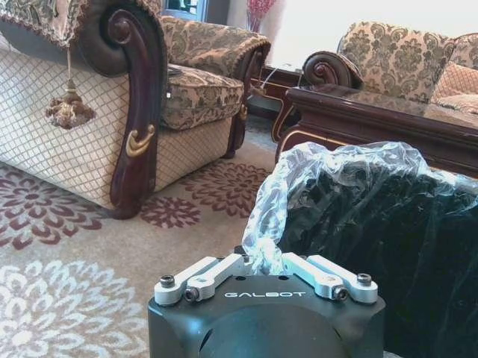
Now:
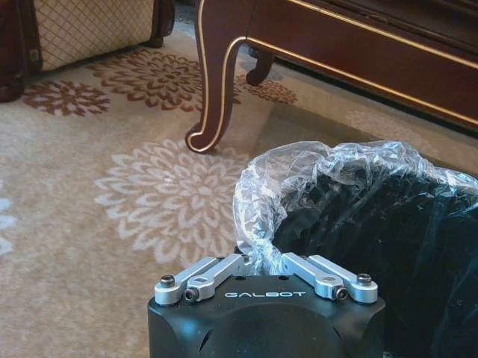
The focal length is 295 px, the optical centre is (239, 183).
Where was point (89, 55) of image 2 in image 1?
[184, 174]
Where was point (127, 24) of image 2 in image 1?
[211, 147]
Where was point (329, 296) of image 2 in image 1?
moved
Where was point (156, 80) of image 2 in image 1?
[233, 190]
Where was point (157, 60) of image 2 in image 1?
[232, 170]
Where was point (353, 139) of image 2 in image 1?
hidden
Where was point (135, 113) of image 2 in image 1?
[220, 223]
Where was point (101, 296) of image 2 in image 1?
out of view
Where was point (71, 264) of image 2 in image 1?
out of view
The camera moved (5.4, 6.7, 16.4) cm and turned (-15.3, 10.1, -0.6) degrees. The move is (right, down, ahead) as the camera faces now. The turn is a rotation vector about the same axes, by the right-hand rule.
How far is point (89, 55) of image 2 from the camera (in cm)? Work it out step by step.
Match in image 1: (184, 174)
Lens distortion: small
Corrected for the turn = (184, 174) rotated by (15.3, -10.1, 0.6) degrees = (124, 89)
Disparity in x = 124 - 89 = 35 px
Pixels from centre = 124 - 239 = -115 px
Depth = (focal length * move right - pixels from centre * move ahead) / disparity = (295 * 5.4 - (-115) * 16.4) / 35 = (1593 - (-1886)) / 35 = 3479 / 35 = 99.4 cm
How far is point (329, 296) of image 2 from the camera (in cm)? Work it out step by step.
Match in image 1: it moved, so can't triangulate
Estimated depth ~ 13.8 cm
